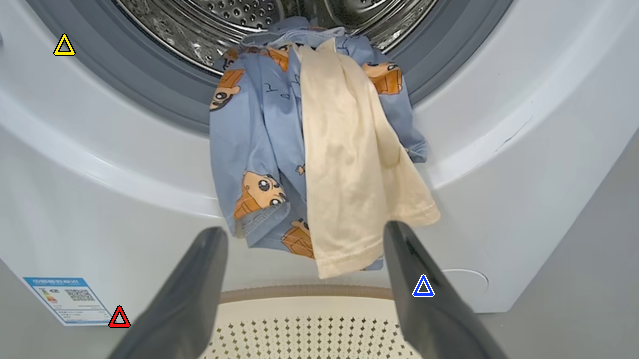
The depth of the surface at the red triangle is 0.464 m.
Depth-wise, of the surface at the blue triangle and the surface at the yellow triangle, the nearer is the surface at the blue triangle.
